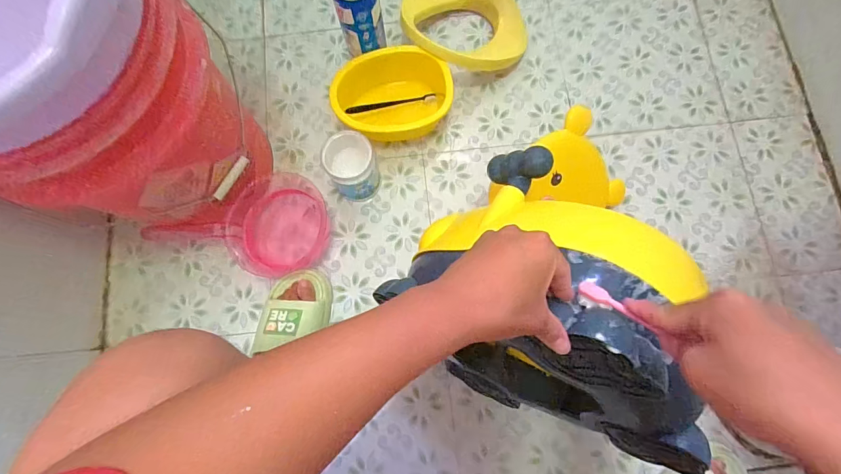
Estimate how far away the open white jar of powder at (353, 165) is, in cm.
67.0
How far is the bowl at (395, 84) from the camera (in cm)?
72.0
